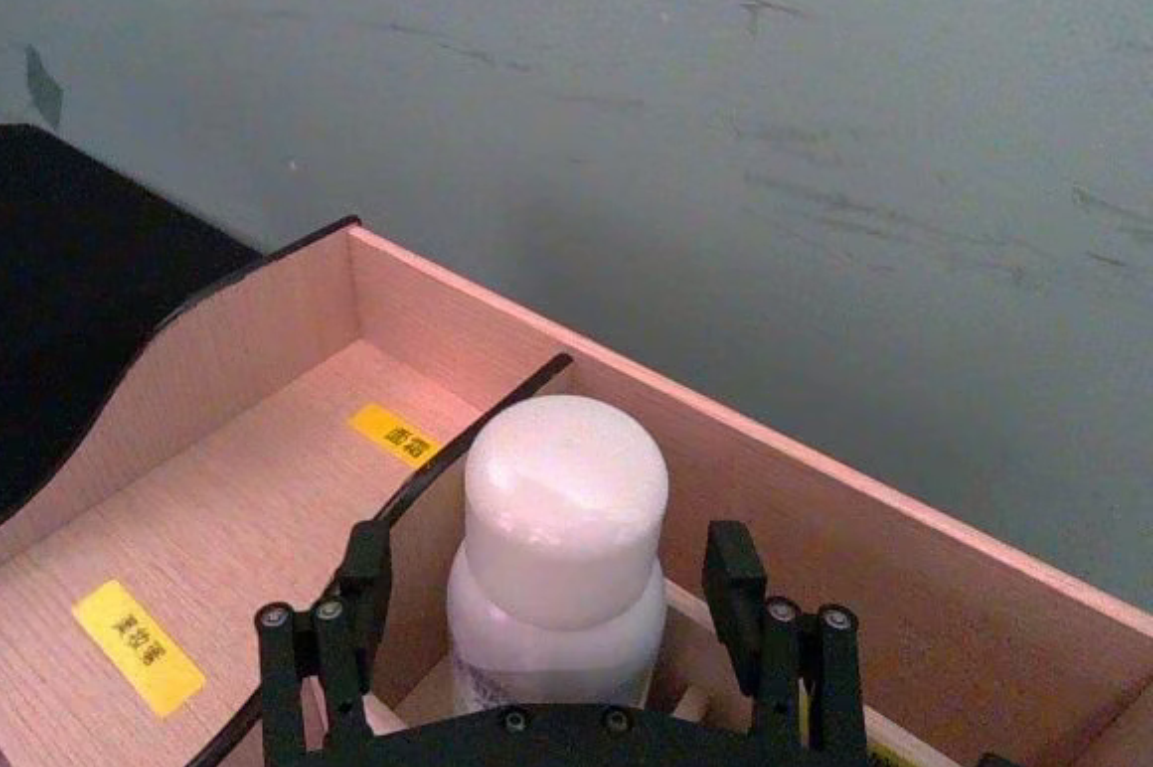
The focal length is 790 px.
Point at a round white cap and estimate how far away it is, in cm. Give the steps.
Location: (563, 475)
Edges: (566, 396), (566, 628)
Size in pixels = 628 - 396 = 232 px
Physical size ≈ 4.0 cm
Depth = focal length × physical size / size in pixels = 790 × 4.0 / 232 = 13.6 cm
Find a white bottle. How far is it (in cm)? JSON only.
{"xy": [553, 591], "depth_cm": 13.1}
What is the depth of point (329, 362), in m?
0.32
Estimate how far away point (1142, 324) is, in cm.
22.8
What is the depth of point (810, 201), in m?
0.28
